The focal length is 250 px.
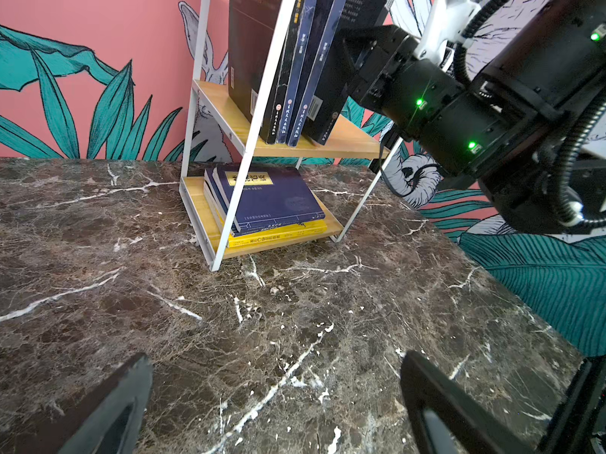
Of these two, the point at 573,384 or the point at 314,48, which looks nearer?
the point at 314,48

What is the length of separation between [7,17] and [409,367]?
1.973 ft

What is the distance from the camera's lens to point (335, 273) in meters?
0.509

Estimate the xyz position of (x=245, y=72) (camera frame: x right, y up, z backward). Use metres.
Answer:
(-0.073, 0.183, -0.309)

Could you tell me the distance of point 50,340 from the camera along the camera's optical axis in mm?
251

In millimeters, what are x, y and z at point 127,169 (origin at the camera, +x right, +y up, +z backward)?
(-362, 111, -482)

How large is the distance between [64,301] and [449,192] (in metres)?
0.962

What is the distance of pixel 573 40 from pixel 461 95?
64mm

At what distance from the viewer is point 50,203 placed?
362 mm

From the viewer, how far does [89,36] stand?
0.368 metres

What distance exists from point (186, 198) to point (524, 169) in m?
0.477

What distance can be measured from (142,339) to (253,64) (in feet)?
1.089

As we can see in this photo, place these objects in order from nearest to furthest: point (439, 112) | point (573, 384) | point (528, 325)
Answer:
point (439, 112), point (573, 384), point (528, 325)

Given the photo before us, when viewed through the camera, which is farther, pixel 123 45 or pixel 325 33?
pixel 123 45

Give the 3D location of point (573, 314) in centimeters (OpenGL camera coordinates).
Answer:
(63.0, -19.2, -69.0)

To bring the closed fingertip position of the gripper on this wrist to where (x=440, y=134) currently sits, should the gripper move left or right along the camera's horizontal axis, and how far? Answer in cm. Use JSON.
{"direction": "right", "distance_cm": 13.2}

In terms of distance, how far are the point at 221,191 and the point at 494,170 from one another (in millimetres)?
357

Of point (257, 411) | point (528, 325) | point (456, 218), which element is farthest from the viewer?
point (456, 218)

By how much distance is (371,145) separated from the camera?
1.494ft

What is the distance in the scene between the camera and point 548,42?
19.0 cm

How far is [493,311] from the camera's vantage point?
62.0cm

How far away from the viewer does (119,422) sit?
75 millimetres

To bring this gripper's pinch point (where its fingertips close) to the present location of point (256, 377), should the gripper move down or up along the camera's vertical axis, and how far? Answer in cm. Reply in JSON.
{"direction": "down", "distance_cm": 12.4}

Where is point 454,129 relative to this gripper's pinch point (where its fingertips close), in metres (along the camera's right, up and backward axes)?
(0.140, 0.127, -0.139)

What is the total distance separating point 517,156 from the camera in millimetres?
231

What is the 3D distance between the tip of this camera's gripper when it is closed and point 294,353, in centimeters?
28.8

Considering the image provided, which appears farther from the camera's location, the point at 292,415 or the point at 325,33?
the point at 292,415
